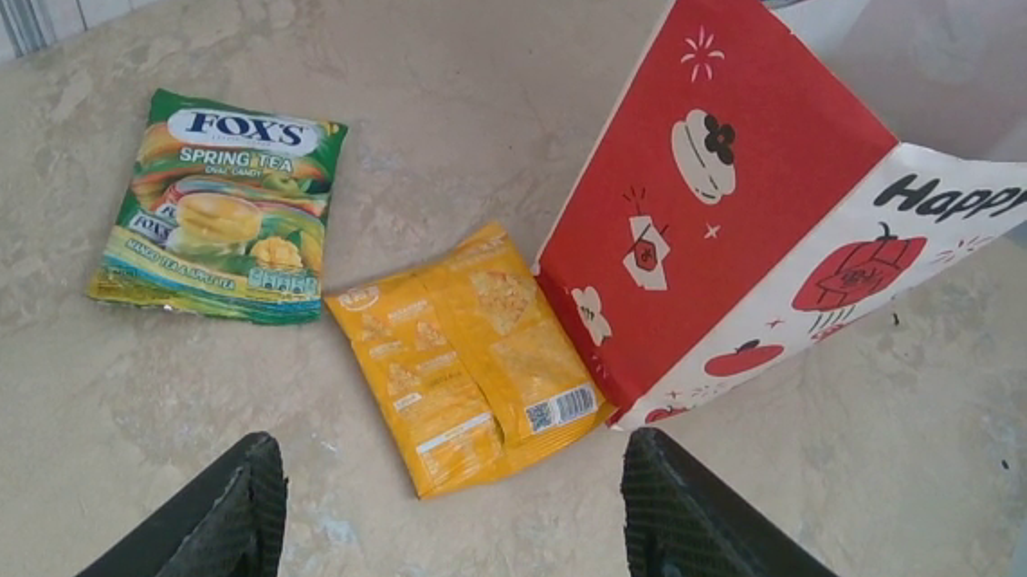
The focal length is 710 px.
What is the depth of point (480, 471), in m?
0.392
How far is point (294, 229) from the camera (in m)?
0.438
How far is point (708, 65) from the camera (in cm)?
28.5
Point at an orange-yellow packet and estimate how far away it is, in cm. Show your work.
Location: (480, 383)
Endpoints: (426, 265), (522, 467)
Span in pixels = √((522 - 426)² + (467 - 265)²) = 224 px
Actual span ≈ 13.3 cm
Distance = focal length · actual span / span in pixels = 710 · 13.3 / 224 = 42.2 cm
